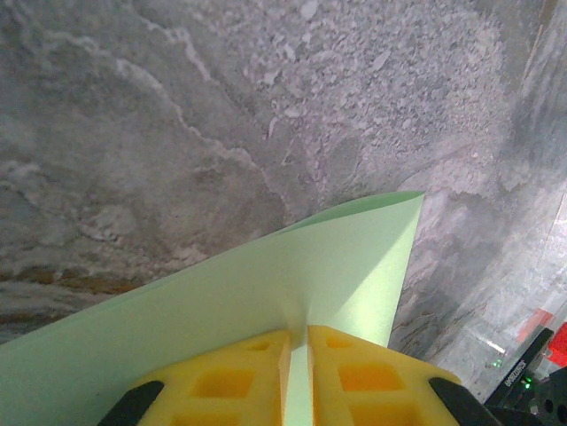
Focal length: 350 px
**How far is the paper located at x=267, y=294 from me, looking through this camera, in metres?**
0.080 m

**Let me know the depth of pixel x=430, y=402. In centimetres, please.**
5.6 cm

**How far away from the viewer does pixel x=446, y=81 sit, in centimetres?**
9.5 cm

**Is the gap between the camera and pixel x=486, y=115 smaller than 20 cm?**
yes

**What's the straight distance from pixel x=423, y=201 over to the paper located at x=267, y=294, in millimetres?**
62 mm

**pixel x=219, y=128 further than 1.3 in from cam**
yes

